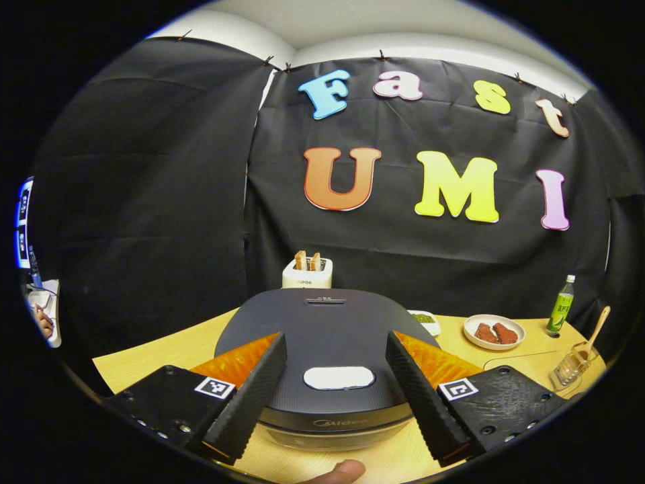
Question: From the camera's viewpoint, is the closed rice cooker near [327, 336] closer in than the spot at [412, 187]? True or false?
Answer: true

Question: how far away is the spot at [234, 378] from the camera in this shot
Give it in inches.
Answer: 3 inches

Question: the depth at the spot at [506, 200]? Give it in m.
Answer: 0.58 metres

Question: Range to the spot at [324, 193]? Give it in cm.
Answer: 80 centimetres

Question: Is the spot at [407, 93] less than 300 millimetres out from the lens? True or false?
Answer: false

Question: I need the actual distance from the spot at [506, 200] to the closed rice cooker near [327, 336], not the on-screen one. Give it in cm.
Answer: 85 centimetres

